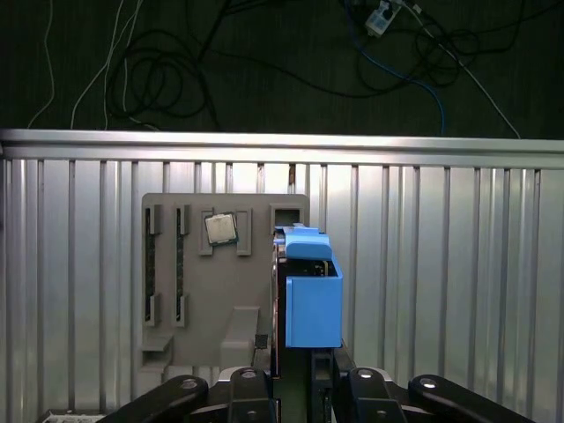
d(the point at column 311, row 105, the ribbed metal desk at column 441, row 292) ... 985 millimeters.
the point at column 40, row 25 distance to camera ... 1276 millimeters.
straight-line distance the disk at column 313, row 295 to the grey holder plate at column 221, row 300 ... 341 millimeters.
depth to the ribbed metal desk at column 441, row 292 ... 452 millimeters.
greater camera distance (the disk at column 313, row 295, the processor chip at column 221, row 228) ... The processor chip.
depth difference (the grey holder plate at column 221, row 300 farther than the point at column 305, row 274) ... 316 millimeters.
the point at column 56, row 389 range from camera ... 447 millimeters.
